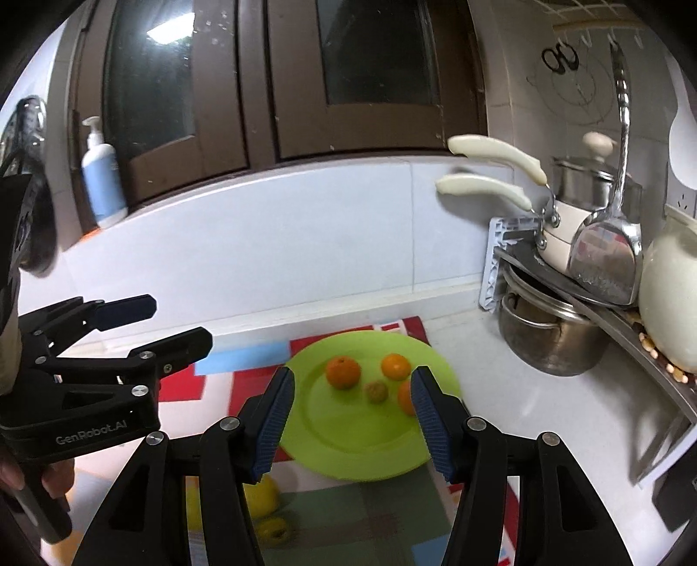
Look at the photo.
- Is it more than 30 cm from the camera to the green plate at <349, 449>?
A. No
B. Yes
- A
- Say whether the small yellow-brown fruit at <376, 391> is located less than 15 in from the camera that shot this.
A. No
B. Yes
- B
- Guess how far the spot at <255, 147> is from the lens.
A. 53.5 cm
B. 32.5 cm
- B
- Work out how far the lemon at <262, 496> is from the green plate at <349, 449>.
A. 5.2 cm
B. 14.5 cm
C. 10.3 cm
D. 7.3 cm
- C
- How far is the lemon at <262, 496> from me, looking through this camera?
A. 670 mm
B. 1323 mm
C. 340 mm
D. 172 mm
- D
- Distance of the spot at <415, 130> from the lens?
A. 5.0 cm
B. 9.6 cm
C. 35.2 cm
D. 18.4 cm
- C
